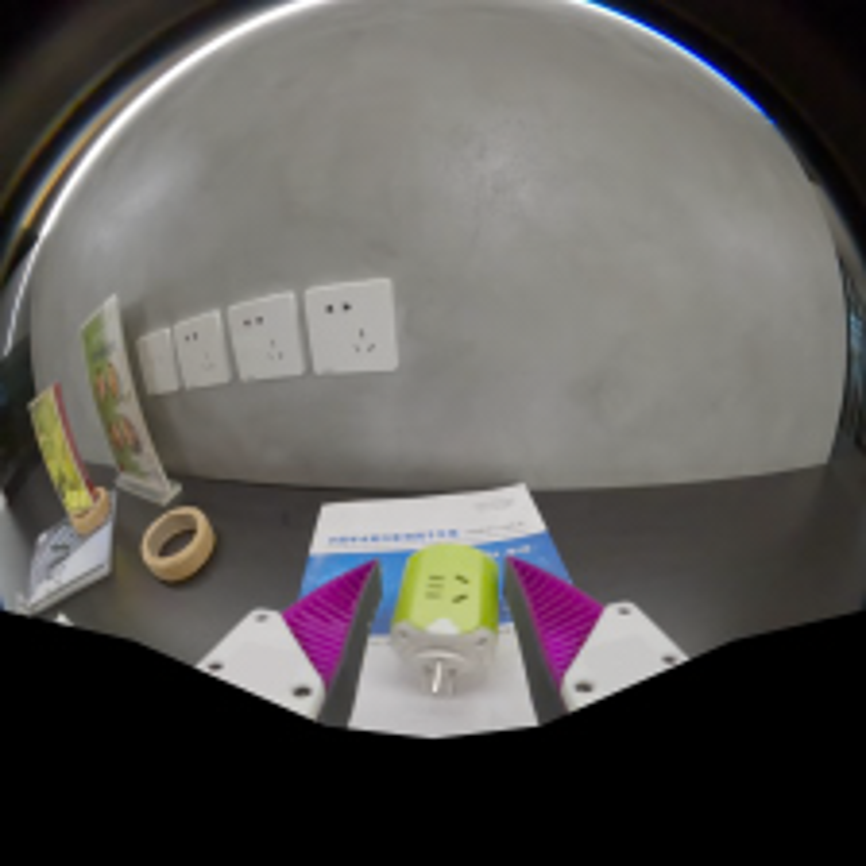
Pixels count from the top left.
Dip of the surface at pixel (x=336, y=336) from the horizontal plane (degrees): 89
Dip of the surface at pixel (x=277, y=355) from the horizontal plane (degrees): 90
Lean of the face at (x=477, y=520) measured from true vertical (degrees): 90
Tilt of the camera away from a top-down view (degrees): 62
